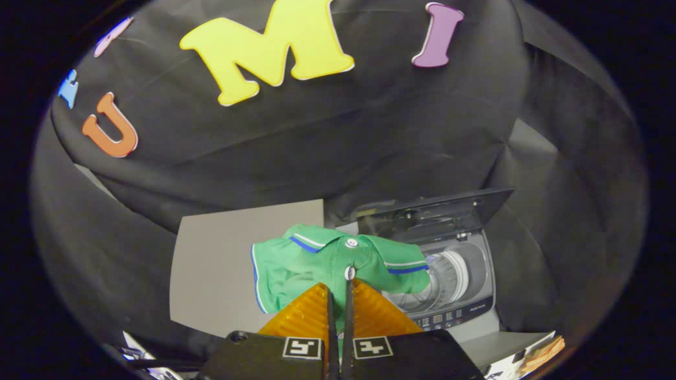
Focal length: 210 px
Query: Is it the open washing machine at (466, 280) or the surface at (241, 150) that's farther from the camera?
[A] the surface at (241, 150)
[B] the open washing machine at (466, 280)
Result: [A]
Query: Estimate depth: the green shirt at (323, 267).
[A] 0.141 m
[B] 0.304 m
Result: [A]
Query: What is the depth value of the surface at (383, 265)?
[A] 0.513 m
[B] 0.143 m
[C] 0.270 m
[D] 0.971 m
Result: [B]
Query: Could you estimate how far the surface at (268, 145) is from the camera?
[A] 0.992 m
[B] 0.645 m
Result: [B]
